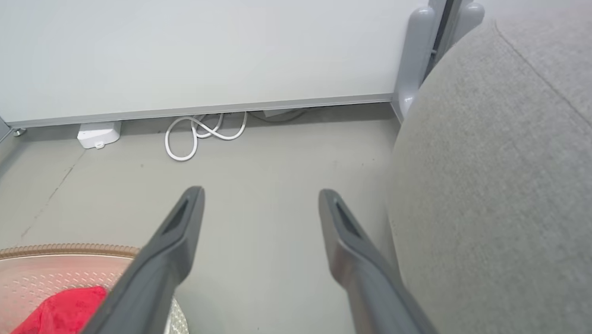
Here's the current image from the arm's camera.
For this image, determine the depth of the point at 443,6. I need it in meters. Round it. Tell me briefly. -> About 0.50 m from the camera.
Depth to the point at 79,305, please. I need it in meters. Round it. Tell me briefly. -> 0.33 m or so.
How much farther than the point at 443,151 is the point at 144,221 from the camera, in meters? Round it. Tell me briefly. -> 0.27 m more distance.
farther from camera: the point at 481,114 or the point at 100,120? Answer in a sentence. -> The point at 100,120 is further.
